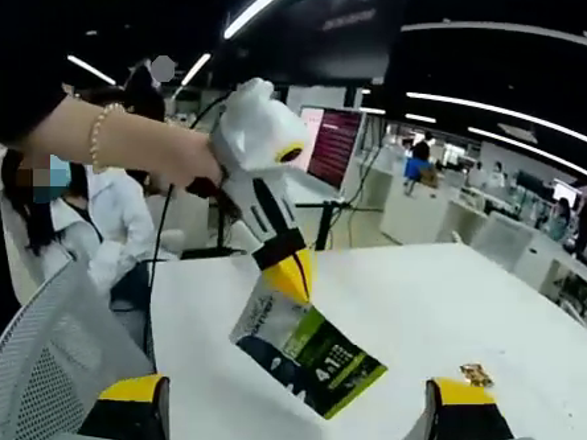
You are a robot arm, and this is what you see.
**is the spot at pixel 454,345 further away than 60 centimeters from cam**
no

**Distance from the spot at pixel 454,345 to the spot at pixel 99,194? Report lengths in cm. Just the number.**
100.1

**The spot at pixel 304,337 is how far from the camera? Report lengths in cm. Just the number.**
25.1

